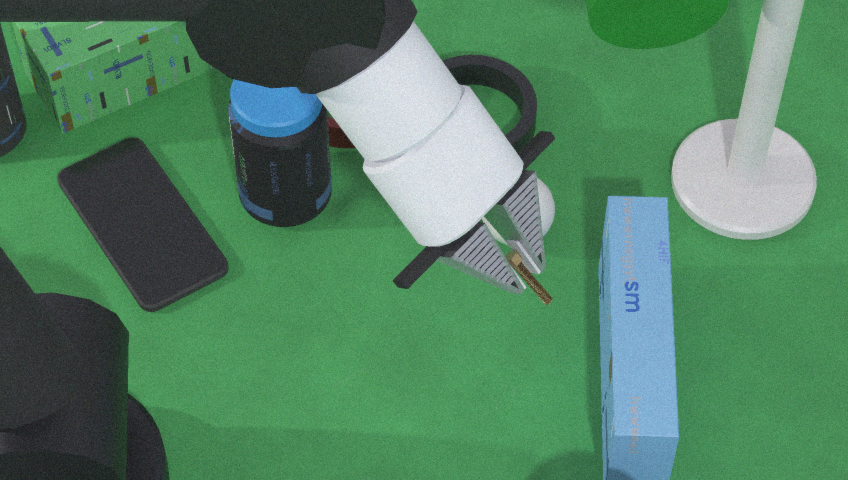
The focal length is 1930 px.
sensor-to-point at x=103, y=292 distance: 138 cm.
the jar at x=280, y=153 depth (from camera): 134 cm.
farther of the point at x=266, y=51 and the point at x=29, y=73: The point at x=29, y=73.
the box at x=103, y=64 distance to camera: 143 cm.
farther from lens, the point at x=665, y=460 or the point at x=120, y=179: The point at x=120, y=179.
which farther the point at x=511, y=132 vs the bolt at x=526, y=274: The point at x=511, y=132.
